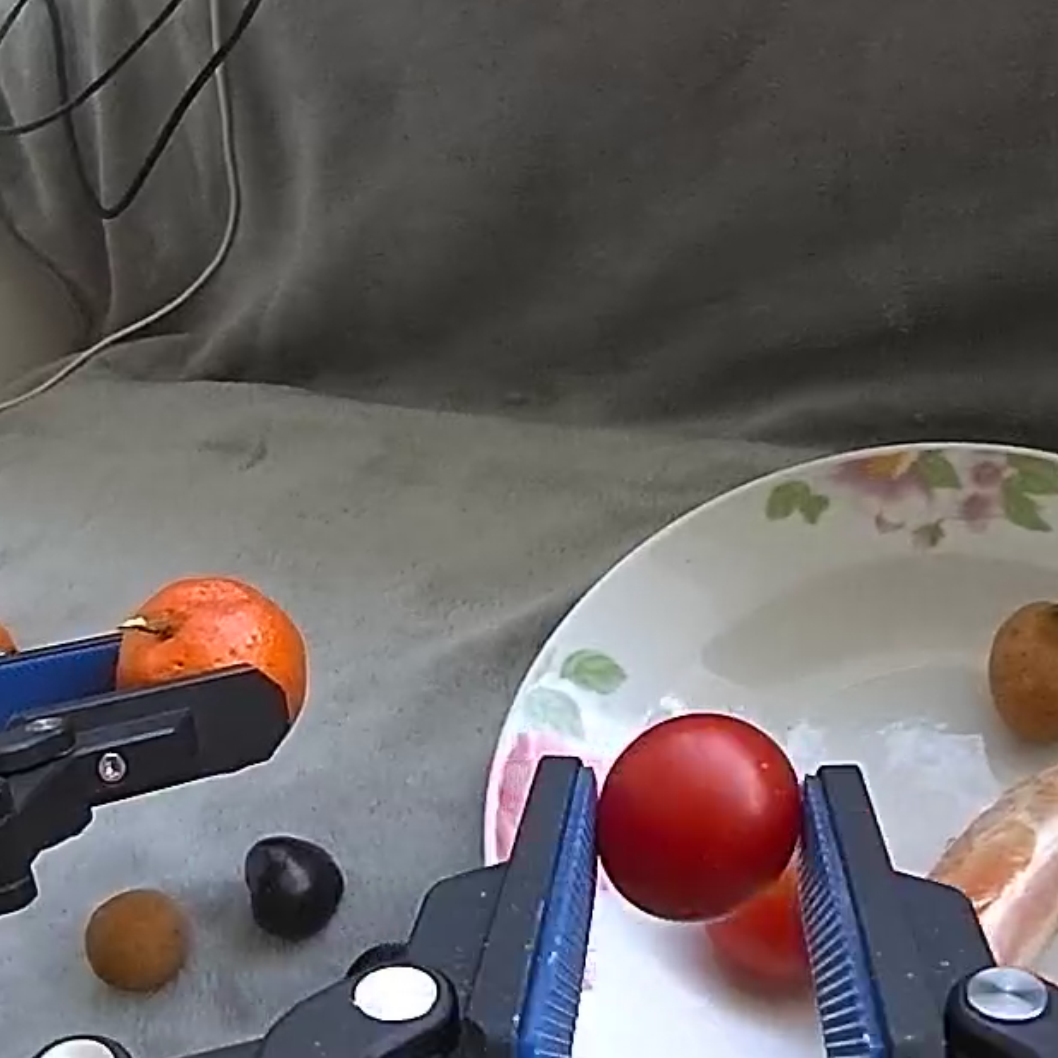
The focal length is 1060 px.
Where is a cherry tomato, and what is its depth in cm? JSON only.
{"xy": [701, 802], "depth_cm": 11.5}
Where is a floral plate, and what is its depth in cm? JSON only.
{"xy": [834, 600], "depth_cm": 25.3}
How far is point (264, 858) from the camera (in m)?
0.225
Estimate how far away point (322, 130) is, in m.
0.338
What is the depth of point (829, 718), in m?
0.241
